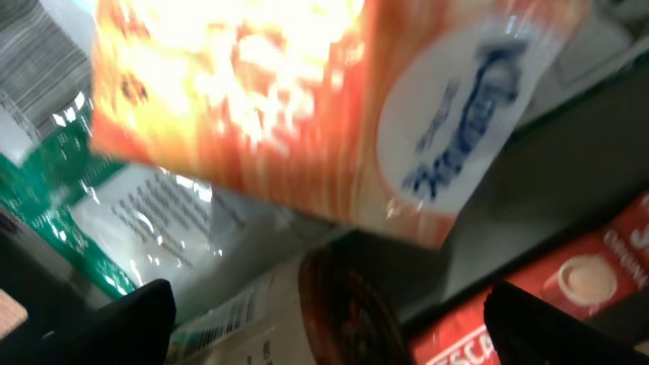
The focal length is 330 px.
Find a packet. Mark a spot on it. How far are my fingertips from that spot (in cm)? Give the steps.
Where the fingertips would meet: pixel (323, 299), depth ≈ 9.5 cm
Packet: pixel (335, 105), depth ≈ 5.7 cm
Forward = object depth - fingertip depth = 5.7 - 9.5 = -3.8 cm
Right of the fingertips ≈ 0.2 cm
Down from the fingertips ≈ -4.7 cm
Total distance = √(forward² + right² + down²) = √((-3.8)² + 0.2² + (-4.7)²) = 6.0 cm
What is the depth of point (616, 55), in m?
0.096
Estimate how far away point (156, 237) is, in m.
0.112
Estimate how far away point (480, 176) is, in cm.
6.3
